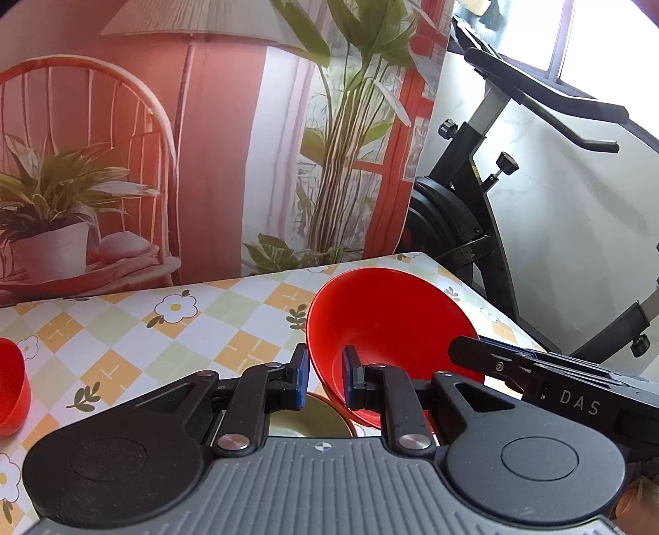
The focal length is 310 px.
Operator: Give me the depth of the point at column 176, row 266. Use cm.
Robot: Approximately 50.1 centimetres.
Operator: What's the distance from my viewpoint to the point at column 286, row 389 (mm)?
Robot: It's 99 millimetres away.
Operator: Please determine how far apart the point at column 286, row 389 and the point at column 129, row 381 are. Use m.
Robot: Roughly 0.269 metres in a straight line.
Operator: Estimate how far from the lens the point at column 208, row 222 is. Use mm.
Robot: It's 490 millimetres away.
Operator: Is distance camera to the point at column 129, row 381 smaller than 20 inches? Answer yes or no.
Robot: Yes.
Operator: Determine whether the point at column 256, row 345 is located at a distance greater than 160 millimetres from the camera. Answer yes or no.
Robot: Yes.
